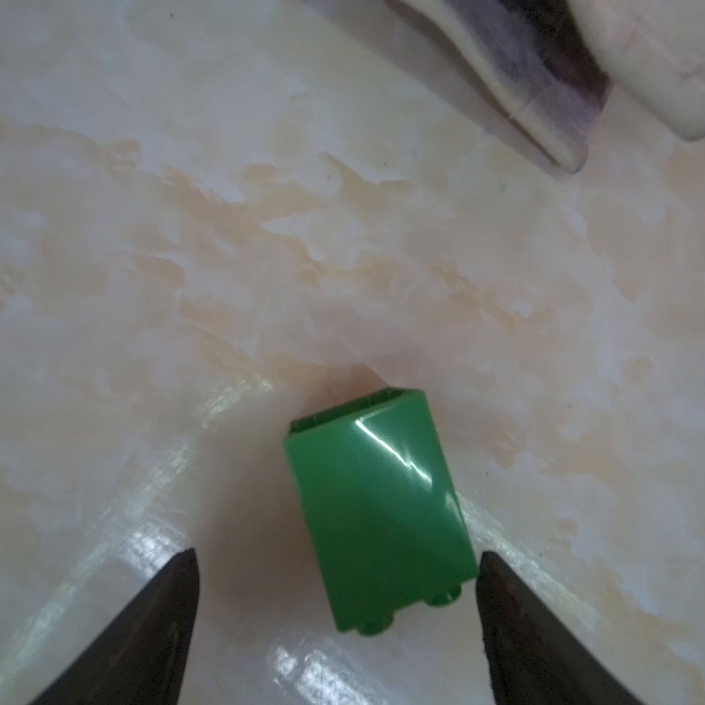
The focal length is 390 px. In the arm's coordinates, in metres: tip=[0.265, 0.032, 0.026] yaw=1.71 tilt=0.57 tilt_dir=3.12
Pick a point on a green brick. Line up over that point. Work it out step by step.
Green brick: pixel (375, 506)
Where the gripper would land: (337, 568)
Gap right in the image ~ 0.006 m
Gap up in the image ~ 0.017 m
Image right, in the arm's axes = (cos(yaw), sin(yaw)) = (cos(1.71), sin(1.71)) = (-0.139, 0.990)
Image up, in the arm's axes = (-sin(yaw), cos(yaw)) = (-0.990, -0.139)
Move = gap right * image right + gap up * image up = 0.006 * (-0.139, 0.990) + 0.017 * (-0.990, -0.139) = (-0.018, 0.004) m
Target = tip + move = (0.265, 0.032) + (-0.018, 0.004) = (0.247, 0.036) m
Length of the move = sqrt((-0.018)**2 + 0.004**2) = 0.018 m
Lined up before moving (within 0.02 m)? 0.018 < 0.02, so yes
